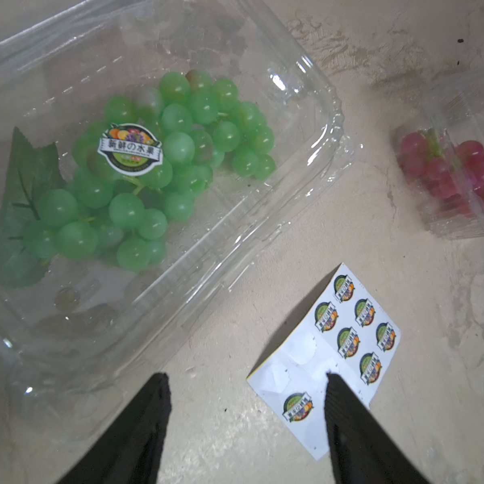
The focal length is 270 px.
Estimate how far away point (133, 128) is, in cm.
11.6
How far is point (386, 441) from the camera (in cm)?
6.5
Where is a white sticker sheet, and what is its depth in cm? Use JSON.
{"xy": [339, 356], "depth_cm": 20.2}
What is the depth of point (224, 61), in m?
0.23
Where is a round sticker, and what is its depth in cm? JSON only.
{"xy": [130, 148], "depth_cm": 11.4}
